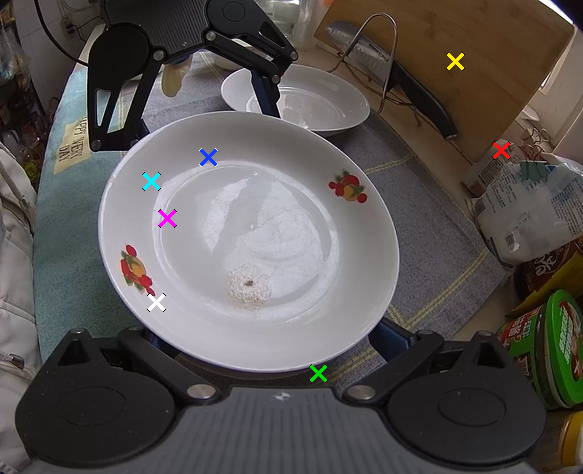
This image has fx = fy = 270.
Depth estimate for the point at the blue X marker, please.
17.6 cm
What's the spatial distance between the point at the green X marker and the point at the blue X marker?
16.4 cm
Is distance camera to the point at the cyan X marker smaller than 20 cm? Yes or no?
yes
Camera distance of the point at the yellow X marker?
21.4 cm
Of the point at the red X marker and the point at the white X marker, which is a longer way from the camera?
the point at the red X marker
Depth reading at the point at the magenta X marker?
15.0 cm
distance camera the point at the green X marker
16.2 cm
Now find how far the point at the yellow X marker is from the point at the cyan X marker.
34.5 cm
